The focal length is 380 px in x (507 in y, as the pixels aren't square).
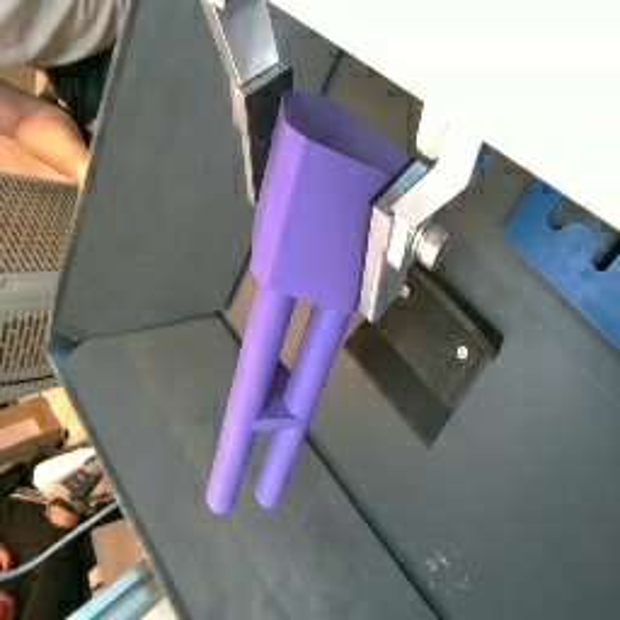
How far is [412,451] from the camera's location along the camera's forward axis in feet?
1.39

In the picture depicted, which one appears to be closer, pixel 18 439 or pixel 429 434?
pixel 429 434

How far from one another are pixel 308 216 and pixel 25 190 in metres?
1.47

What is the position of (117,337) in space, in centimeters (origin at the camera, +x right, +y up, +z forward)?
(-26.8, -3.0, 54.3)

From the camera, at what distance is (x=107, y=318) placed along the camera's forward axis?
53.2cm

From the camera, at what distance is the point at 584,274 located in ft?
0.96

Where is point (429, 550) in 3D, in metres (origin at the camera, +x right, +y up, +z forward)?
(0.143, -0.204, 0.422)

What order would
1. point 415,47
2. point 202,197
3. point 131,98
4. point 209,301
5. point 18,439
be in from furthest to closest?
point 18,439 → point 209,301 → point 202,197 → point 131,98 → point 415,47

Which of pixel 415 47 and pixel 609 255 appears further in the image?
pixel 609 255

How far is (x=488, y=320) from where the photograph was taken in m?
0.38

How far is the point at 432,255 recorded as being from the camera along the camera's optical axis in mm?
101

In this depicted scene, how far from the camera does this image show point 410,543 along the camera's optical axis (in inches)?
17.07

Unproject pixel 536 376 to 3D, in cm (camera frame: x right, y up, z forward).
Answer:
(22.3, -4.8, 35.8)

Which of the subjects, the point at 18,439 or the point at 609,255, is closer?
the point at 609,255

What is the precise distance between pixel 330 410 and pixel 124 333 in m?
0.31

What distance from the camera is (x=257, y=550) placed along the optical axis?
43.9 cm

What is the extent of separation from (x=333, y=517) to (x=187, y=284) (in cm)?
29.8

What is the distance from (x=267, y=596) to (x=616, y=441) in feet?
1.19

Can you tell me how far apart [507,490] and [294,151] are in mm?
381

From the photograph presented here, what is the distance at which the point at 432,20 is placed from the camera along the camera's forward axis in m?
0.07

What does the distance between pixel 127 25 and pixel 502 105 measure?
0.45 metres

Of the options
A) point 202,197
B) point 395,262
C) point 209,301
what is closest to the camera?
point 395,262

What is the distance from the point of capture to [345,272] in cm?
12.1
